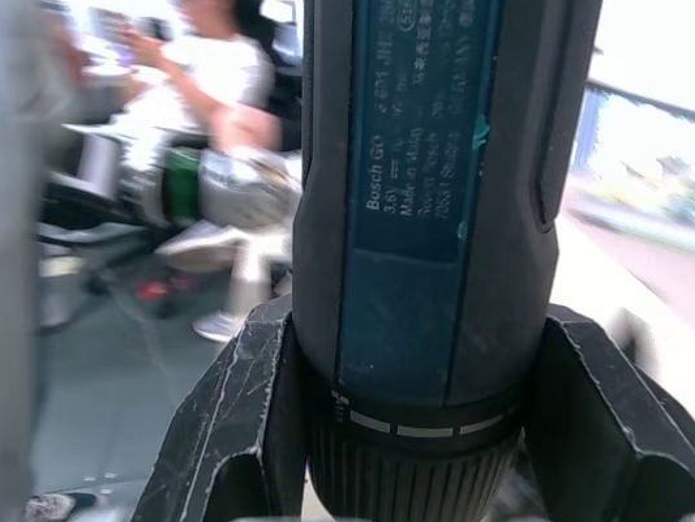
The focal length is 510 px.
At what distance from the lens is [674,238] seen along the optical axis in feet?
1.864

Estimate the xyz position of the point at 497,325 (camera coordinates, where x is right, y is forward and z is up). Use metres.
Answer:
(0.019, 0.065, -0.008)

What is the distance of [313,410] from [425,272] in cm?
3.0

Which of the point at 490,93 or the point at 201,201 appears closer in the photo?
the point at 490,93

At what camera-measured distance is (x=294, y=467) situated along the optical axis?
0.072m

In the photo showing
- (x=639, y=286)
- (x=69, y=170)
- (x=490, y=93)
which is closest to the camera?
(x=490, y=93)

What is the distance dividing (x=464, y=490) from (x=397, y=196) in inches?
1.89

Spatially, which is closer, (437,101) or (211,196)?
(437,101)

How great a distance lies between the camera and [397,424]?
7.1cm

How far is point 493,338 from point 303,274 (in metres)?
0.026

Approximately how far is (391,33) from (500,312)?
36 mm

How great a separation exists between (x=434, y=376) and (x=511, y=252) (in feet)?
0.062

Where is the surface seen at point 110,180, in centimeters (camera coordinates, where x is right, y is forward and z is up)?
(-15.5, 34.5, 5.3)

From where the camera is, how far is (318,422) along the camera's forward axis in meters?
0.078

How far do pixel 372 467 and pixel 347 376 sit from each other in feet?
0.053

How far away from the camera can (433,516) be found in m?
0.080

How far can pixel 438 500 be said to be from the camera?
0.078 m

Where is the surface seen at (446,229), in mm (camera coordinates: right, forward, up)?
(12, 60, 4)

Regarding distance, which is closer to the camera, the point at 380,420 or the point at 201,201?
the point at 380,420

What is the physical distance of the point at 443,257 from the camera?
0.201 feet

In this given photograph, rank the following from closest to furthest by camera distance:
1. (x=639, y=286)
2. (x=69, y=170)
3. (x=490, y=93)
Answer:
(x=490, y=93)
(x=69, y=170)
(x=639, y=286)

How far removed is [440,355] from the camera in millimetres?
66

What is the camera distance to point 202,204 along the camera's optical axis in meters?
0.356
